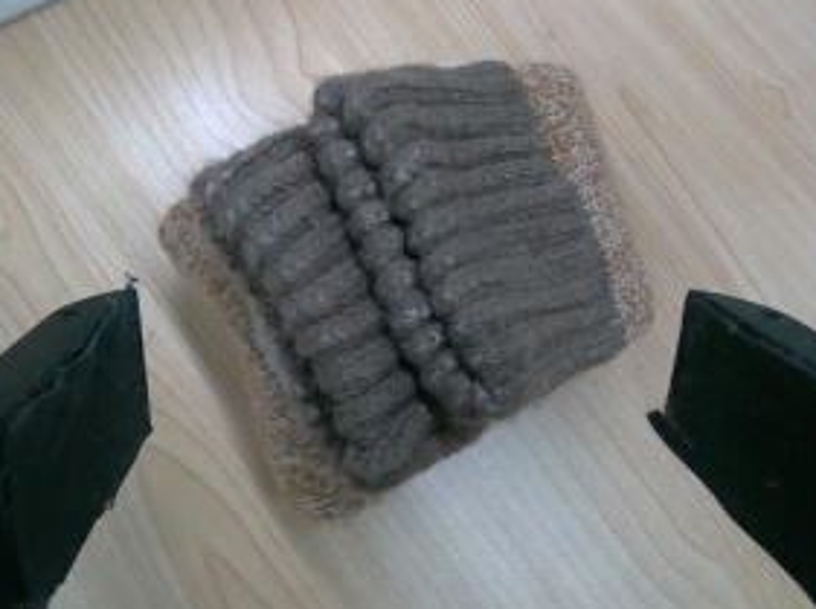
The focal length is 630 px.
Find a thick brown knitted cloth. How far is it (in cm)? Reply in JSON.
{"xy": [402, 239], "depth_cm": 13.6}
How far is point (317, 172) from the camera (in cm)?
14.2
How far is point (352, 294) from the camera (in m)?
0.135
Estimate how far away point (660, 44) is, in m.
0.262
